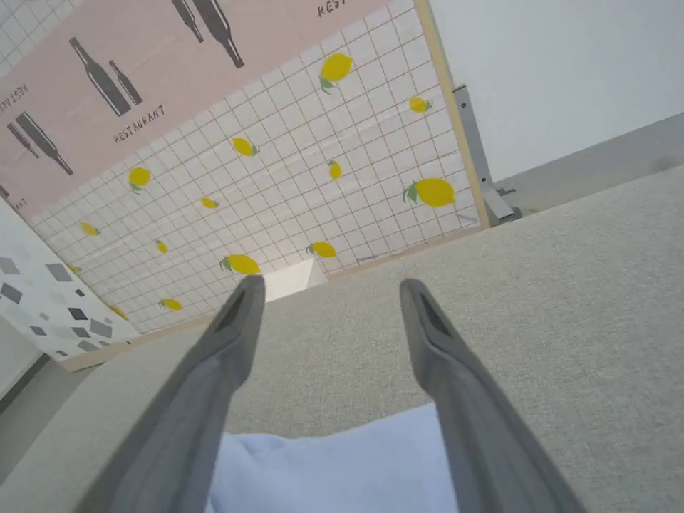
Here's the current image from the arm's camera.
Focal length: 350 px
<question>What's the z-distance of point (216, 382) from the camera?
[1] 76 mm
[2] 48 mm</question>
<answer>1</answer>
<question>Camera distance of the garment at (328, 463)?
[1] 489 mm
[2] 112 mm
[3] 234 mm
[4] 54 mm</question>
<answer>3</answer>
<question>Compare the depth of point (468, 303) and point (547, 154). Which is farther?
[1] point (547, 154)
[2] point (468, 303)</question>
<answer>1</answer>
